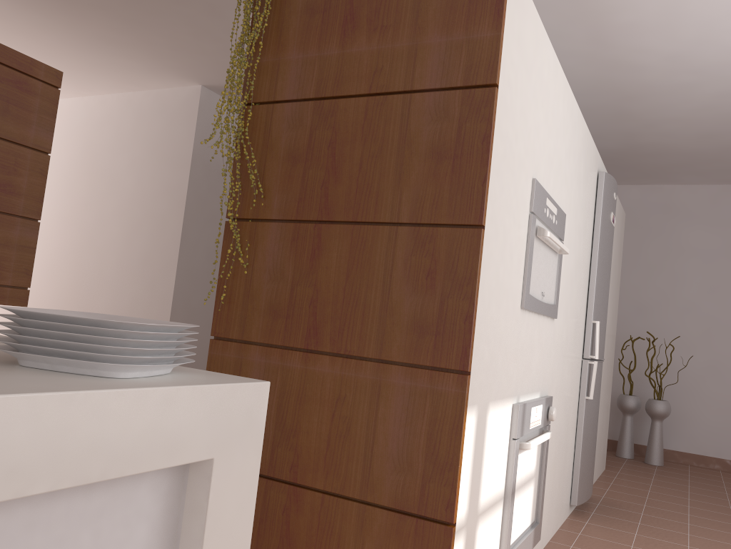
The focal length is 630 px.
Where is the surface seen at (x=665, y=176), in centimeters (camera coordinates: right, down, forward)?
(267, -87, 562)

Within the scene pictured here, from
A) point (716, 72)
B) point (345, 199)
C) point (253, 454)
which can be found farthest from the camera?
point (716, 72)

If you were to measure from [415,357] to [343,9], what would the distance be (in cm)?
113

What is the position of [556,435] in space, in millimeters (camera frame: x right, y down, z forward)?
(883, 745, 2928)

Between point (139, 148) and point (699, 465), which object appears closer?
point (139, 148)

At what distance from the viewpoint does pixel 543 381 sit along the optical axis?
2591mm

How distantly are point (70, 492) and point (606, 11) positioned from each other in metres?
3.11

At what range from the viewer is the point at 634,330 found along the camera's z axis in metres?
5.87

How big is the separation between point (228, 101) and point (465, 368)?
118 cm

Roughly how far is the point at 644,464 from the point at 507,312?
4.06m

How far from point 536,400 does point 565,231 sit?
0.82m

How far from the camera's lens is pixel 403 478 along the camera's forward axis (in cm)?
175

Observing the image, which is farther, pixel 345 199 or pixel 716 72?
pixel 716 72

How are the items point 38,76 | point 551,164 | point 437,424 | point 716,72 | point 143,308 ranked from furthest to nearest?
point 143,308, point 716,72, point 38,76, point 551,164, point 437,424

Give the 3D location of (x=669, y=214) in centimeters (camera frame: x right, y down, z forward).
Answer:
(281, -55, 585)

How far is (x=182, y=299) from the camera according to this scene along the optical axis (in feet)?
15.1

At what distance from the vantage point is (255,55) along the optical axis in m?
2.17

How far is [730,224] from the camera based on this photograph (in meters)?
5.62

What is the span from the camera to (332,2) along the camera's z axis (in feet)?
6.73

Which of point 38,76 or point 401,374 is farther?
point 38,76

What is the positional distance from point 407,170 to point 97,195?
3860 millimetres

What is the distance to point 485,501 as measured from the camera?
192cm

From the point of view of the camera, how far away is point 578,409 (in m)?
3.45
